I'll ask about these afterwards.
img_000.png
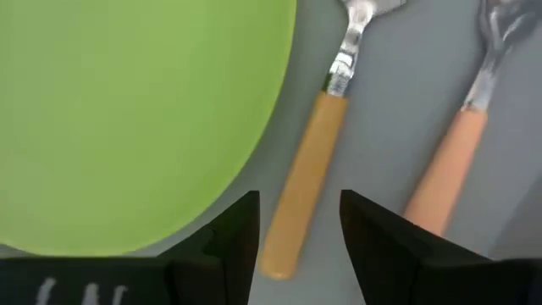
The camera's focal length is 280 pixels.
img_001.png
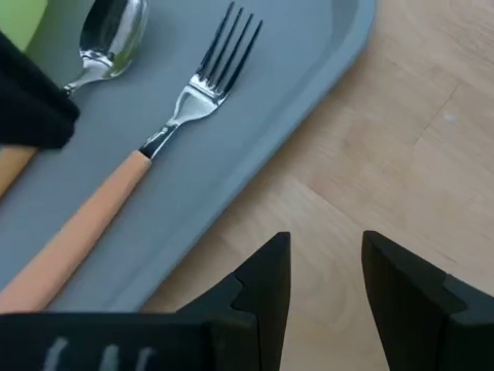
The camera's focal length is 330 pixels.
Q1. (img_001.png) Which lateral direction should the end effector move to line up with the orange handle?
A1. Left

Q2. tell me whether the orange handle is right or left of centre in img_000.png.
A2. Right

